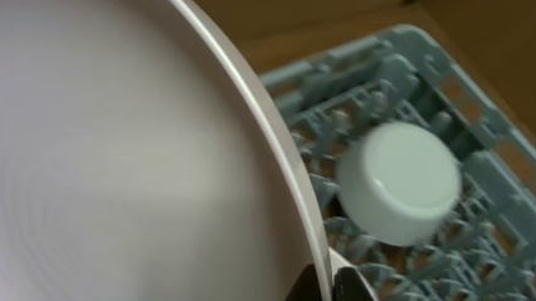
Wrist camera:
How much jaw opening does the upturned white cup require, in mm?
114 mm
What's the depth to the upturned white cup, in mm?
344 mm
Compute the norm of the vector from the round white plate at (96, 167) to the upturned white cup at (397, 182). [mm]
259 mm
